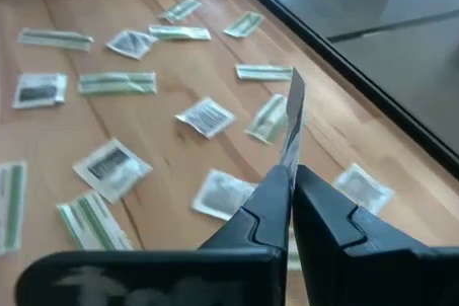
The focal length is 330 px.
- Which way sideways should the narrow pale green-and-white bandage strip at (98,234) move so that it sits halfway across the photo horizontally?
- right
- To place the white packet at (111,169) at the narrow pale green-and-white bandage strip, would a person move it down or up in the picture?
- down
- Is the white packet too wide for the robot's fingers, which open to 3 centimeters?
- yes
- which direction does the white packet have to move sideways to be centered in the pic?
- right
